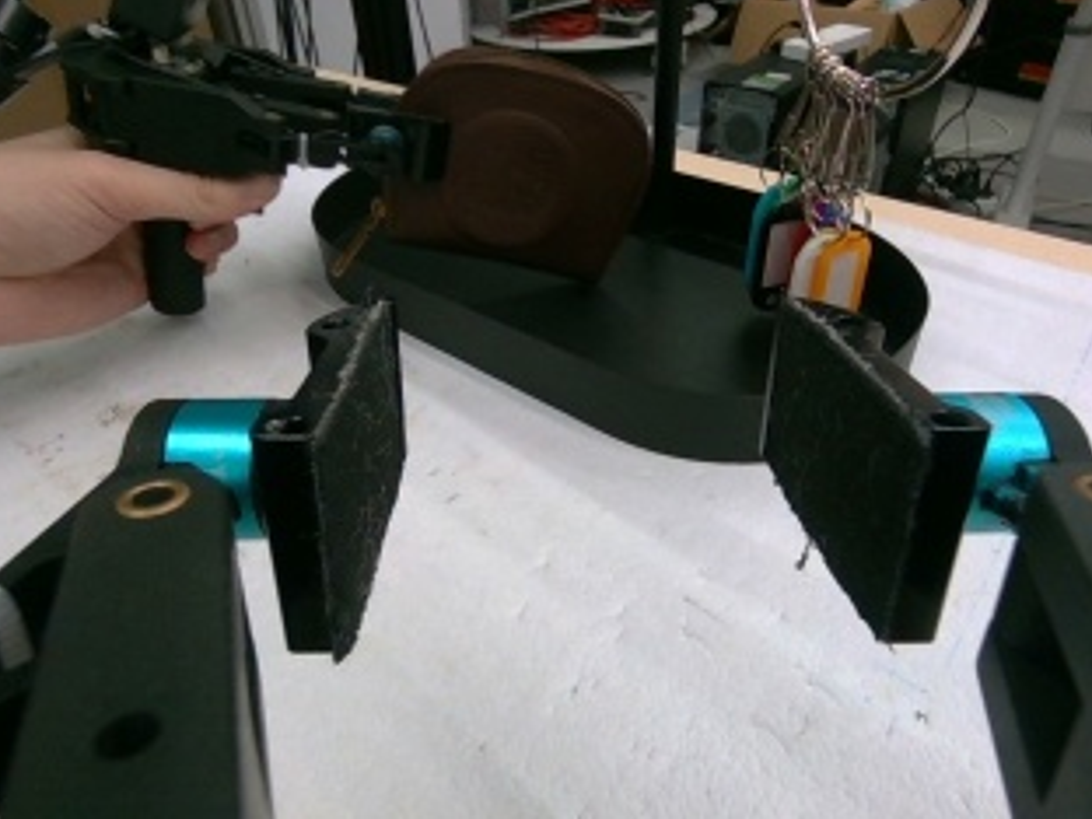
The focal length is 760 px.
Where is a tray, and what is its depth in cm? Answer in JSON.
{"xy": [659, 362], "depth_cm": 31.0}
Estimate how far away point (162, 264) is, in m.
0.324
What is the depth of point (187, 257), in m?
0.326
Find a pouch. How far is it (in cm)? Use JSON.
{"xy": [519, 152], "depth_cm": 30.8}
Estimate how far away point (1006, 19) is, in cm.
236.6
